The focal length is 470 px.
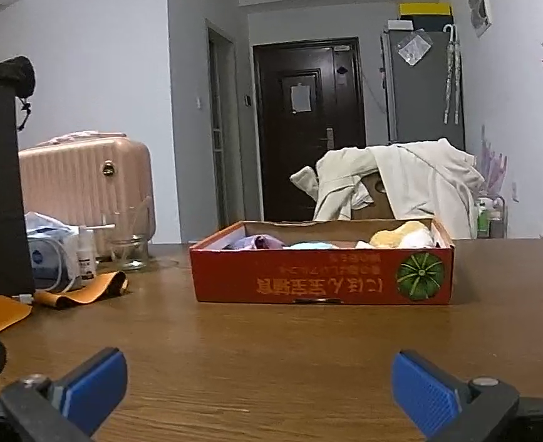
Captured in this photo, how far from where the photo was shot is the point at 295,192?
5184 millimetres

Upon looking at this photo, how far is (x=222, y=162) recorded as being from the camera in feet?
14.172

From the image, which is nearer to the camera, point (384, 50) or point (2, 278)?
point (2, 278)

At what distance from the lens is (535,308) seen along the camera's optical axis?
0.479 metres

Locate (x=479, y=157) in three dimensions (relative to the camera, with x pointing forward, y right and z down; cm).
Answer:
(268.0, 128.9, -40.7)

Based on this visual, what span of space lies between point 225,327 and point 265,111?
4797 millimetres

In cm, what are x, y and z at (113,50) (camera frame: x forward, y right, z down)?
(303.5, -111.8, -122.4)

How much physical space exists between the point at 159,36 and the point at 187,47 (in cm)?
35.8

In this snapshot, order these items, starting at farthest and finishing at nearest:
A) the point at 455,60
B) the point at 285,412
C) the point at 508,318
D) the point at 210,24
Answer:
the point at 210,24
the point at 455,60
the point at 508,318
the point at 285,412

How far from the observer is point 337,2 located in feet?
15.320

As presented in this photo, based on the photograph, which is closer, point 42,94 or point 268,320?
point 268,320

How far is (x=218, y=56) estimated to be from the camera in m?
4.227

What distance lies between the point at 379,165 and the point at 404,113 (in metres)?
1.958

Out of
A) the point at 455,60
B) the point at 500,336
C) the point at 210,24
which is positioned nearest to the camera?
the point at 500,336

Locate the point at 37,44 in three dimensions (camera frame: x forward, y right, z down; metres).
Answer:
(3.147, -1.823, -1.405)

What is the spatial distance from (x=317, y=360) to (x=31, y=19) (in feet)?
12.401

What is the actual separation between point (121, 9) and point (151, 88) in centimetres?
66.3

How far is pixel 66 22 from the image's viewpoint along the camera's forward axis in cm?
307.3

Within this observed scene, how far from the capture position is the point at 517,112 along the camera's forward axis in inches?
72.37

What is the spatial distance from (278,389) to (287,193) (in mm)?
4866

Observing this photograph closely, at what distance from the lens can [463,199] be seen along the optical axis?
4.287 feet

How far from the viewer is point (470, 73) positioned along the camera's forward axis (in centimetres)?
271.1

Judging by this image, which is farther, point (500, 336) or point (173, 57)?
point (173, 57)
